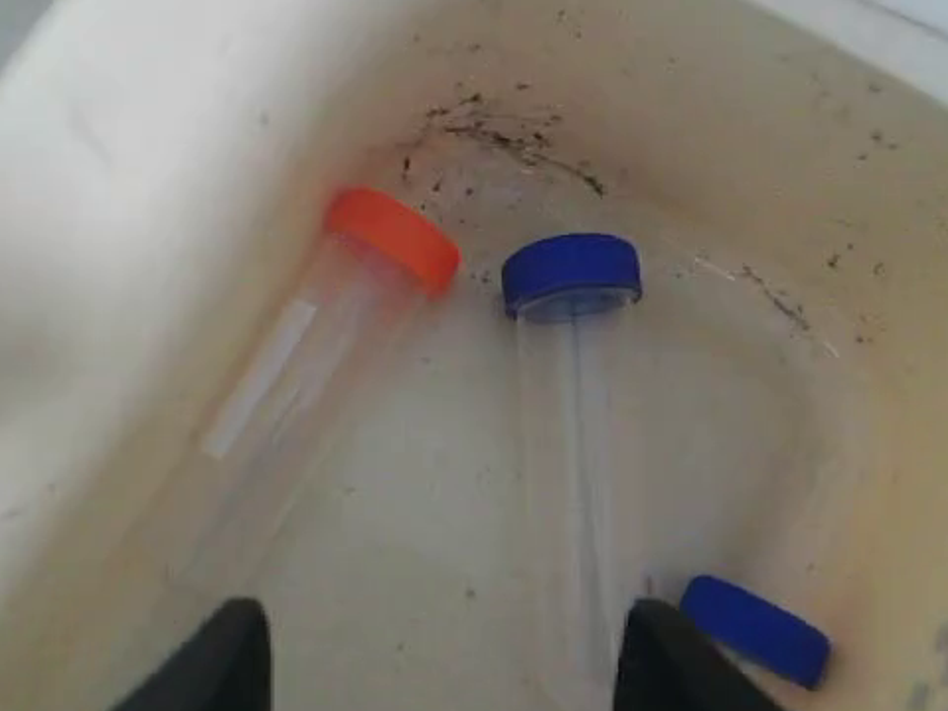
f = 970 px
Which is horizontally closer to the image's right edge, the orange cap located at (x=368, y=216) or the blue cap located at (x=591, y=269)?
The blue cap.
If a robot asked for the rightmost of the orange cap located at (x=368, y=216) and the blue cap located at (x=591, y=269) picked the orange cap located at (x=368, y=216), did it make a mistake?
Yes.
